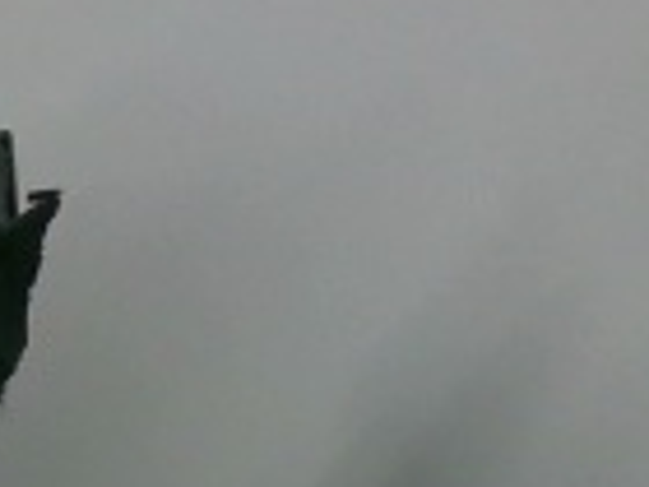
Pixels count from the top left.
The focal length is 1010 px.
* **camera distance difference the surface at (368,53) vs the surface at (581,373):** 0.03 m
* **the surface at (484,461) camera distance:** 0.17 m
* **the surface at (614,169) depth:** 0.20 m
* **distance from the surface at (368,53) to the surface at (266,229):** 0.05 m
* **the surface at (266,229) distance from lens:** 0.19 m
